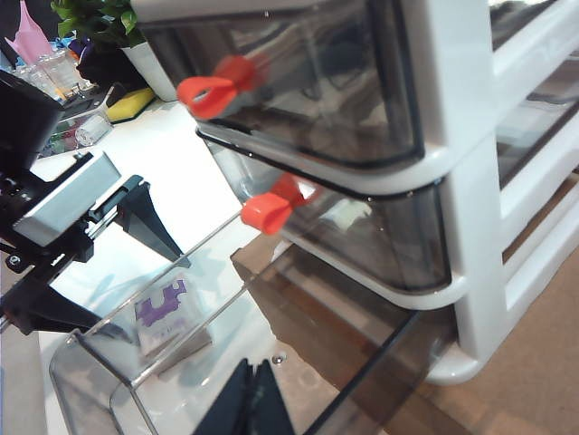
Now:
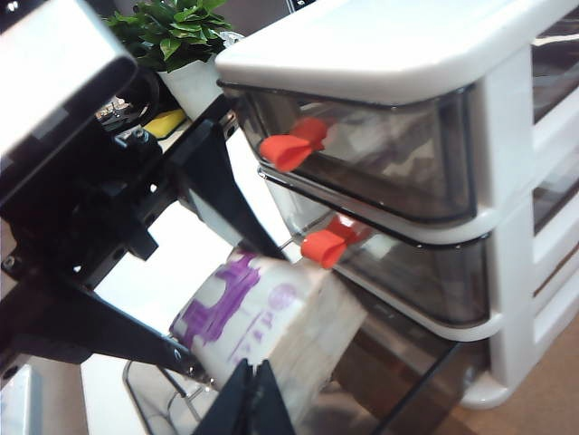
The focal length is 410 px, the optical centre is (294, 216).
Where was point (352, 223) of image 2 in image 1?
[298, 183]
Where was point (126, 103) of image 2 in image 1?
[91, 83]
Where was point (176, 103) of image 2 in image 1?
[144, 81]
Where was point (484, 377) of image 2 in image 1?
[452, 350]
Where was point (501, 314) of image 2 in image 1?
[465, 277]
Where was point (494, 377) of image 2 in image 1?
[463, 349]
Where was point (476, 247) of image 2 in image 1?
[429, 196]
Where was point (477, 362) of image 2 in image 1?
[443, 334]
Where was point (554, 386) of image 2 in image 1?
[529, 356]
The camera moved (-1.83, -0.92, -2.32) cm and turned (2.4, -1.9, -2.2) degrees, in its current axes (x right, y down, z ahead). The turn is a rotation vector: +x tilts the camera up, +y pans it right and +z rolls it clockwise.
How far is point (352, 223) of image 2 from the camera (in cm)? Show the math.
Match in image 1: (298, 183)
Lens distortion: small
Corrected for the turn = (298, 183) rotated by (-2.4, 1.9, 2.2) degrees = (313, 201)
Disparity in x = 313 − 352 = -39 px
Pixels from centre = 313 − 294 = 19 px
Depth = (focal length × move right − pixels from centre × move ahead) / disparity = (410 × (-1.83) − 19 × (-2.32)) / (-39) = (-750.3 − (-44.08)) / (-39) = -706.22 / (-39) = 18.1 cm
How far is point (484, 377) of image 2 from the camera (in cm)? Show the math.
Match in image 1: (452, 350)
Lens distortion: small
Corrected for the turn = (452, 350) rotated by (-2.4, 1.9, 2.2) degrees = (465, 378)
Disparity in x = 465 − 484 = -19 px
Pixels from centre = 465 − 294 = 171 px
Depth = (focal length × move right − pixels from centre × move ahead) / disparity = (410 × (-1.83) − 171 × (-2.32)) / (-19) = (-750.3 − (-396.72)) / (-19) = -353.58 / (-19) = 18.6 cm
